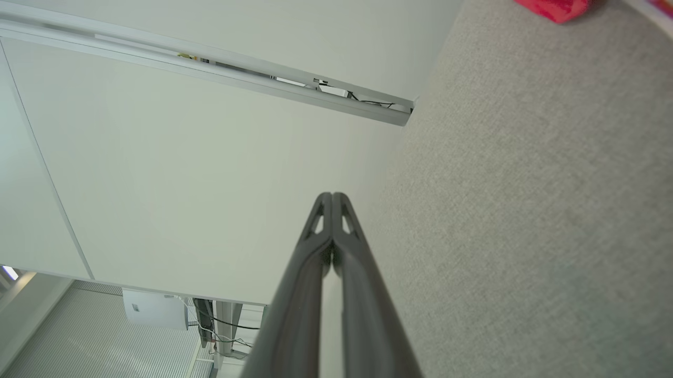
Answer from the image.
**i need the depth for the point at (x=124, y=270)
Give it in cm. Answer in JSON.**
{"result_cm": 103.1}

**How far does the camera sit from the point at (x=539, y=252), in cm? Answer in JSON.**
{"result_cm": 13.6}

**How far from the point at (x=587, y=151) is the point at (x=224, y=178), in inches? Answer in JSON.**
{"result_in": 31.7}

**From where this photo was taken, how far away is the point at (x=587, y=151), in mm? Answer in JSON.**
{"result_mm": 122}

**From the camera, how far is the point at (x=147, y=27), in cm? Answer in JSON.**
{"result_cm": 54.7}

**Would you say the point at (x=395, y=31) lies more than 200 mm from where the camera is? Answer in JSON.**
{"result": true}

